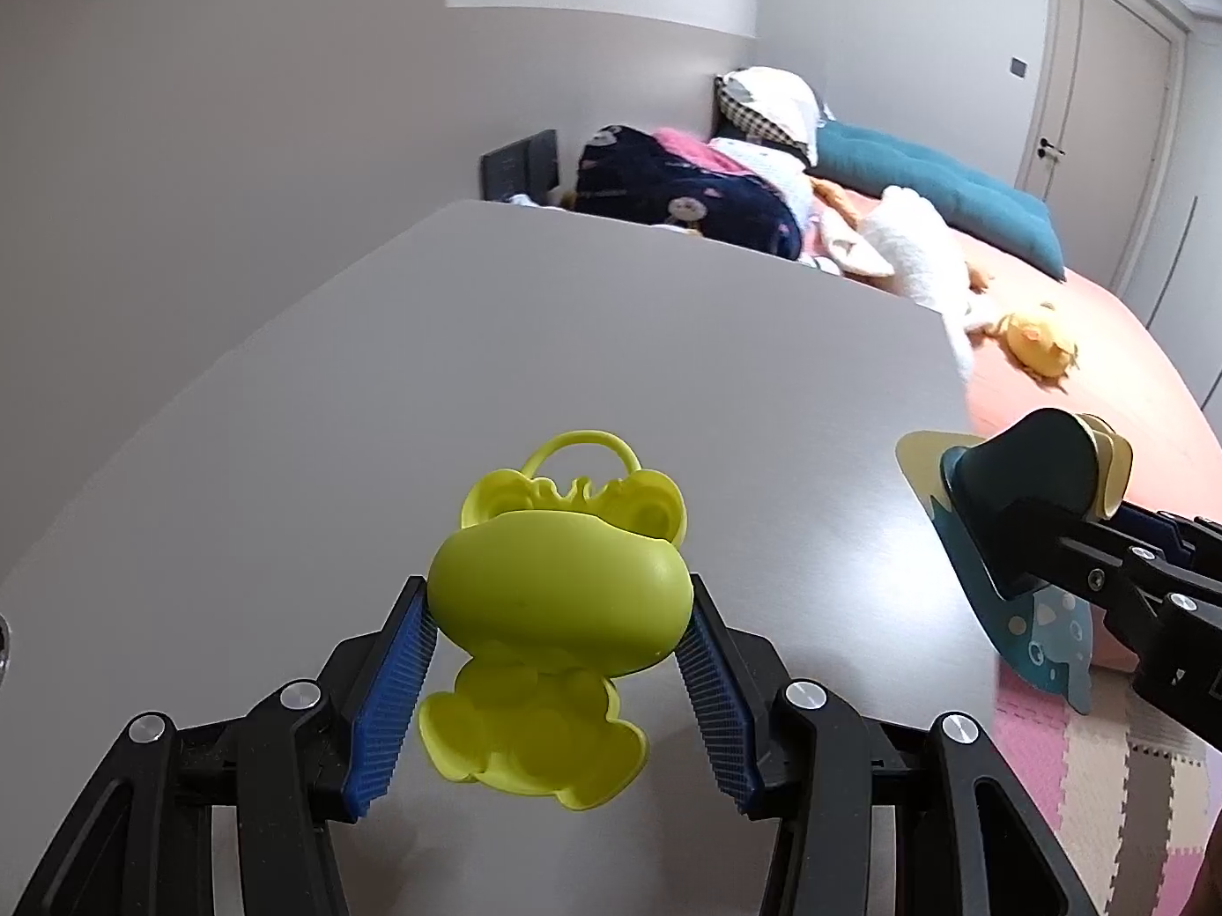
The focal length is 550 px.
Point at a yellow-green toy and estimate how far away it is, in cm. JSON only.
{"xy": [560, 593], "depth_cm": 9.5}
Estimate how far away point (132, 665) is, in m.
0.17
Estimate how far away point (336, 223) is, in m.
0.39
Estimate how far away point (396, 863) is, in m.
0.14
